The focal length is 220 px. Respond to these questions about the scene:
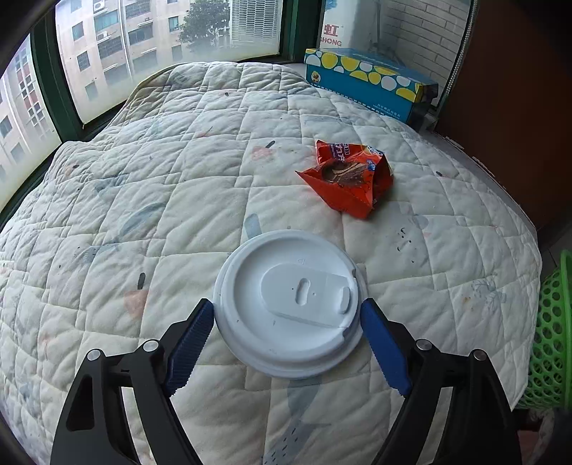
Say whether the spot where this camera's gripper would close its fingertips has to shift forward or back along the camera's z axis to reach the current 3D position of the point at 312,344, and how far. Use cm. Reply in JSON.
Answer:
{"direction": "back", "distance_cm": 2.7}

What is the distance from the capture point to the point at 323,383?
0.111 m

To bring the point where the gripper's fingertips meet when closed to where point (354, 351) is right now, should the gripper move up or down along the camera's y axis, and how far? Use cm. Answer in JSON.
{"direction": "down", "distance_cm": 3.3}

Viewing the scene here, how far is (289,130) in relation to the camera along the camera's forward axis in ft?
0.780

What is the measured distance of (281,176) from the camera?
0.194m

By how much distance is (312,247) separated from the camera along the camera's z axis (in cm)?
13.3

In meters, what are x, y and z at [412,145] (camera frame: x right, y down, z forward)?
(0.176, -0.137, 0.247)

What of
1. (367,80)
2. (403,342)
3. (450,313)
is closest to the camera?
(403,342)

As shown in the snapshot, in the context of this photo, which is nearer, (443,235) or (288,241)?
(288,241)

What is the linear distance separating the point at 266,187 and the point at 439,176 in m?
0.213

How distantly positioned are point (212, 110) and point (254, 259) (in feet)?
0.870

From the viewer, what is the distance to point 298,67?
45.0cm

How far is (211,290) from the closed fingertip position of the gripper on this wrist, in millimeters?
49

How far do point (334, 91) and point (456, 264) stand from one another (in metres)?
0.350

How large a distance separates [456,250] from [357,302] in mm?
132

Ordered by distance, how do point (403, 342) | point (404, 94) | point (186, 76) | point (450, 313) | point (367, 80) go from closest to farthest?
point (403, 342)
point (450, 313)
point (404, 94)
point (367, 80)
point (186, 76)

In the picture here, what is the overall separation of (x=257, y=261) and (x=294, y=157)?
130mm

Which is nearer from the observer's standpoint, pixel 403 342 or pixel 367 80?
pixel 403 342

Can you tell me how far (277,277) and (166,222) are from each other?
11.0 centimetres

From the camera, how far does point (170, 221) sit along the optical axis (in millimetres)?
164

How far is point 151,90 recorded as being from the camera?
0.276 m

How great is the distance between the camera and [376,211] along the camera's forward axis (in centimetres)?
17.8

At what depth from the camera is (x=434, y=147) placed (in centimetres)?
25.8

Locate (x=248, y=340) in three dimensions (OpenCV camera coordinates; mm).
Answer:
(-18, 49, 103)

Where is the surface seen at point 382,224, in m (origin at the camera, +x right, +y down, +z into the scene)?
(0.081, -0.016, 0.171)

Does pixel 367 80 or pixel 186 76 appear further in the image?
pixel 186 76

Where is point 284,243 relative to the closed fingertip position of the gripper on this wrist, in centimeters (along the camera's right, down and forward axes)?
(0.0, -3.5, 0.2)
